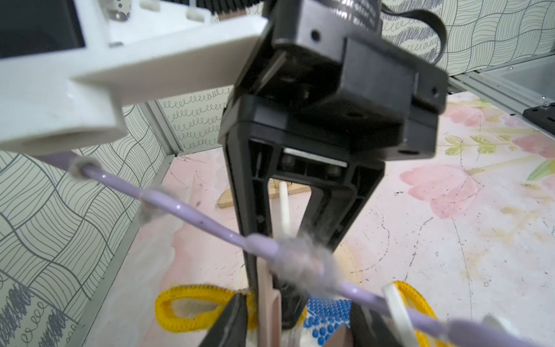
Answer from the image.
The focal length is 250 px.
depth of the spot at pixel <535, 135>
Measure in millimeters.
379 millimeters
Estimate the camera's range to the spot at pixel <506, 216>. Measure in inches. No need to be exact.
12 inches
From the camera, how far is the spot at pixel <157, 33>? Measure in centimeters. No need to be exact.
9 centimeters
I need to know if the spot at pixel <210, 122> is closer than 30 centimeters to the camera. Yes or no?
no
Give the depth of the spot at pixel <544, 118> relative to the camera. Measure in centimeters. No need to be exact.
39 centimeters
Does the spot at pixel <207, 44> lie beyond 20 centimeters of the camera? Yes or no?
no
